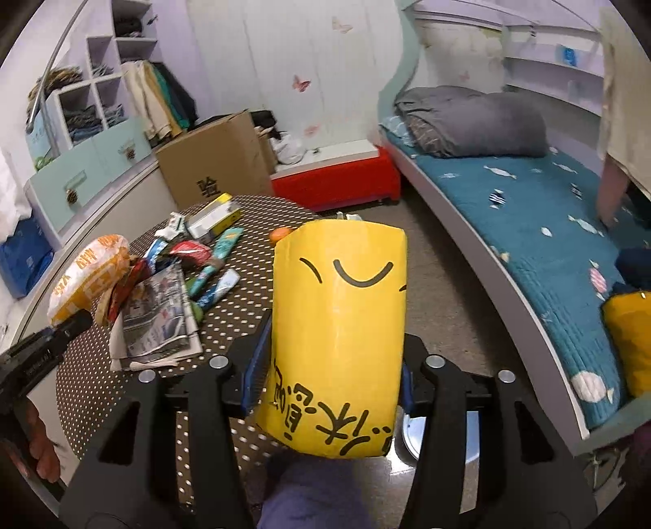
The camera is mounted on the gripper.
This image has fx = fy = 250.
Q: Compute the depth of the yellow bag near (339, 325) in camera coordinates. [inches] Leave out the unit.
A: 3.1
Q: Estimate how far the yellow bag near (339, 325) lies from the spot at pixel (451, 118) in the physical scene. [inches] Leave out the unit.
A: 51.7
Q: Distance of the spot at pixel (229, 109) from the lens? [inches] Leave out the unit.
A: 56.5
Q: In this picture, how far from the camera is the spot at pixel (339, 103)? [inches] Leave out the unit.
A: 59.0
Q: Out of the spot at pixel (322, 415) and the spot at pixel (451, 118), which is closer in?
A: spot at pixel (322, 415)
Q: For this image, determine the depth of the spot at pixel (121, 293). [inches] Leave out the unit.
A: 8.9
